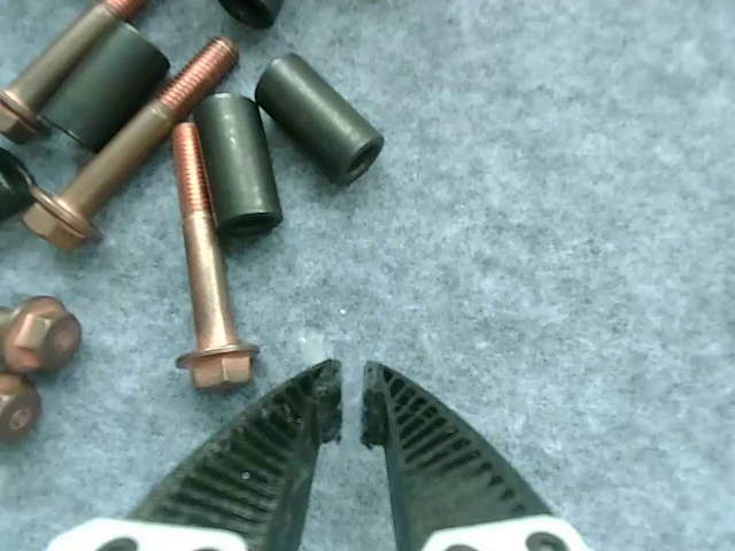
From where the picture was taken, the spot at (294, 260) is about 14.4 centimeters away.
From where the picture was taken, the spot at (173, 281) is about 14.5 centimeters away.
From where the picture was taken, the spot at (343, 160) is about 13.4 centimeters away.
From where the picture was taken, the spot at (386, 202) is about 14.6 centimeters away.
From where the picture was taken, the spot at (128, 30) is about 14.1 centimeters away.
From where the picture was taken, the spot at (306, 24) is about 15.5 centimeters away.
